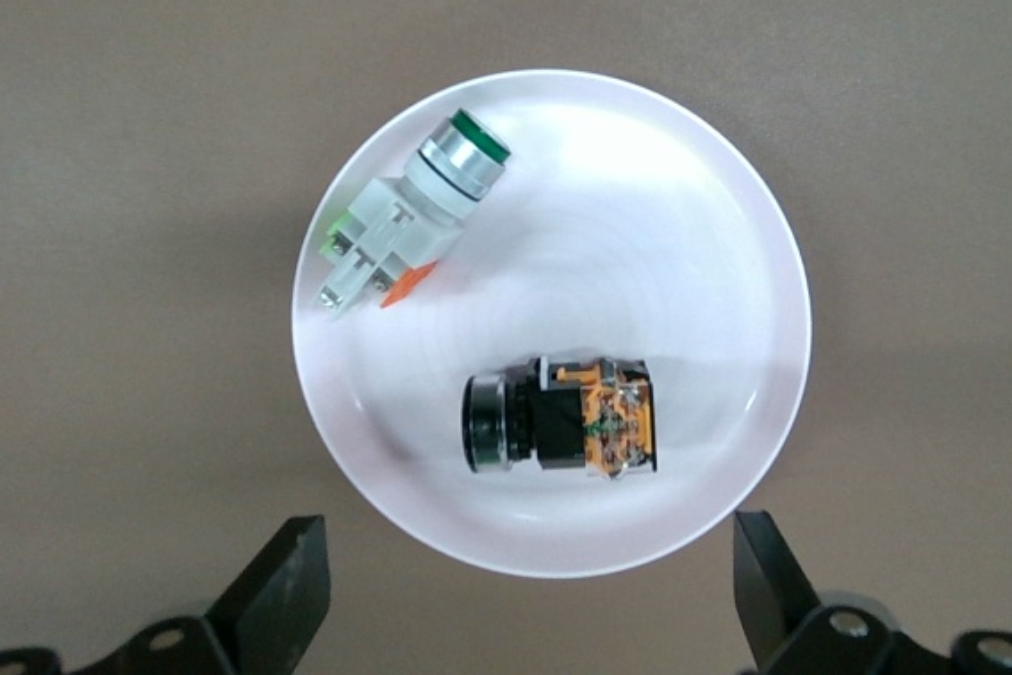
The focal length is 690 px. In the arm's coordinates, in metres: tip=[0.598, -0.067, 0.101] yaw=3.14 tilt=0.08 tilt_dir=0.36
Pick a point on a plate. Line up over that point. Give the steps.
Plate: at (629, 236)
Where the gripper would land: (559, 414)
Offset right in the image ≈ 0.025 m
Offset up in the image ≈ 0.059 m
Image right, in the arm's axes = (cos(yaw), sin(yaw)) = (cos(3.14), sin(3.14)) = (-1.000, 0.002)
Image up, in the arm's axes = (-sin(yaw), cos(yaw)) = (-0.002, -1.000)
Move = offset right × image right + offset up × image up = 0.025 × (-1.000, 0.002) + 0.059 × (-0.002, -1.000) = (-0.025, -0.059) m
Target = tip + move = (0.598, -0.067) + (-0.025, -0.059) = (0.573, -0.126) m
Distance to move = √((-0.025)² + (-0.059)²) = 0.064 m
Lined up before the move (within 0.02 m)? 0.064 ≥ 0.02, so no
